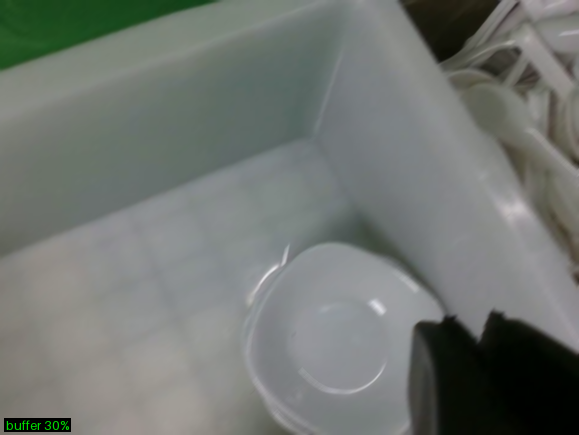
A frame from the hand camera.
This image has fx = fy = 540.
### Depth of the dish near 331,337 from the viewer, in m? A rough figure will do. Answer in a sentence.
The depth of the dish near 331,337 is 0.39 metres.

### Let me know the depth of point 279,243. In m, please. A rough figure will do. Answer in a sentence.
In this image, the depth of point 279,243 is roughly 0.43 metres.

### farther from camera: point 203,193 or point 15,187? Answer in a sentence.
Between point 203,193 and point 15,187, the object deeper in the scene is point 203,193.

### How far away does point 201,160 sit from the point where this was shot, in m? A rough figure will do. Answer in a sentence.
The image puts point 201,160 at a depth of 0.42 metres.

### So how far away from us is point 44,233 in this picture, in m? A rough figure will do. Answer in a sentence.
The camera sees point 44,233 at a depth of 0.40 metres.

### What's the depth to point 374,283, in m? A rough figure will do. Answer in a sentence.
The camera sees point 374,283 at a depth of 0.39 metres.

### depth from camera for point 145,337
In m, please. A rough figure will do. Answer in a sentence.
Measured from the camera, point 145,337 is 0.39 metres away.

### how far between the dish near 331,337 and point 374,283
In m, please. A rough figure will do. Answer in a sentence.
Going straight from the dish near 331,337 to point 374,283 covers 0.05 metres.

